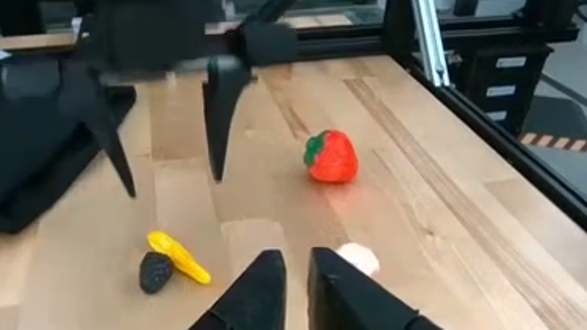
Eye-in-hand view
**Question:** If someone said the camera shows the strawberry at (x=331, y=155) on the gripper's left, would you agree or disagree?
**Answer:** disagree

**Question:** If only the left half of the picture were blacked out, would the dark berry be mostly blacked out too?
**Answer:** yes

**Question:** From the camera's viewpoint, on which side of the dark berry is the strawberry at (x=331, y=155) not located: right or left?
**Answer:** left

